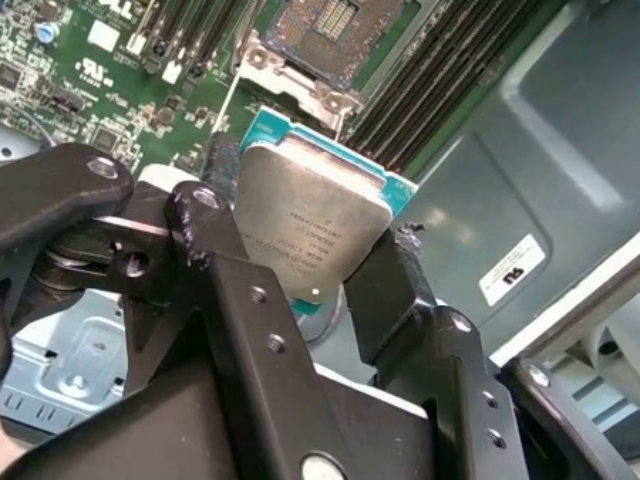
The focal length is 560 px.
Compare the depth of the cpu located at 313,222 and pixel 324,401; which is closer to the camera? pixel 324,401
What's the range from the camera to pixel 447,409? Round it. 9 centimeters
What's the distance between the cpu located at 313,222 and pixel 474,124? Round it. 19 centimeters
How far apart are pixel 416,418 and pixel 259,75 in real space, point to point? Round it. 22 centimeters
